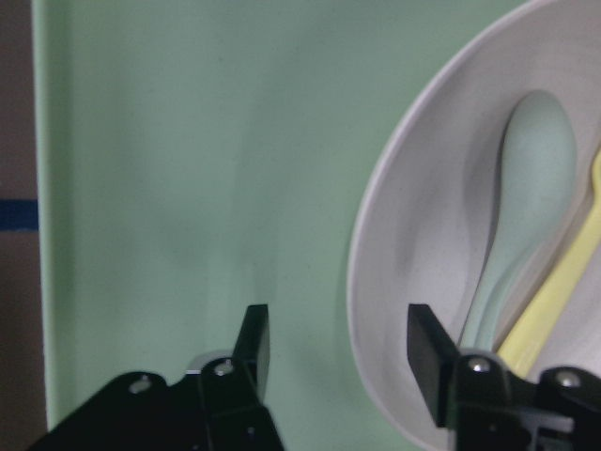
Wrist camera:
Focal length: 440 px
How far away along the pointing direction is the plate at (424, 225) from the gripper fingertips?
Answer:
2.9cm
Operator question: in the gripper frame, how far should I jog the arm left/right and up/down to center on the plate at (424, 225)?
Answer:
right: 3.6cm, then up: 3.3cm
